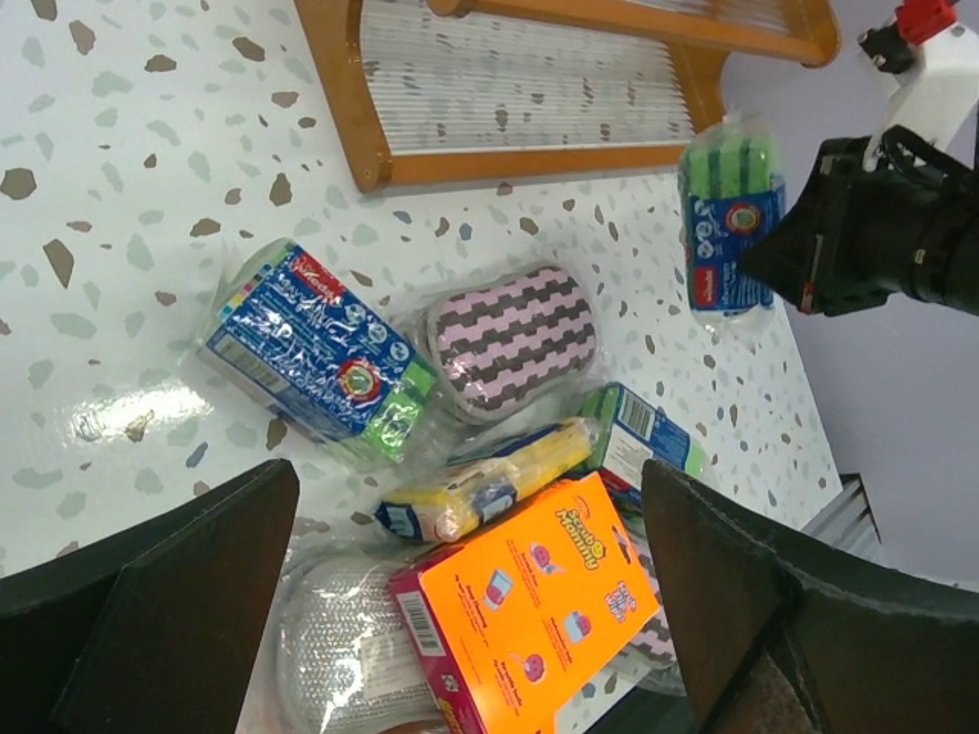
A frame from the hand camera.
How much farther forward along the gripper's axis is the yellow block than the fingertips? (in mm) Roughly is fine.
106 mm.
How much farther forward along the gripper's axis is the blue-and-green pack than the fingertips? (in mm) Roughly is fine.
132 mm.
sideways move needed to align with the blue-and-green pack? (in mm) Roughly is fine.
Left 89 mm.
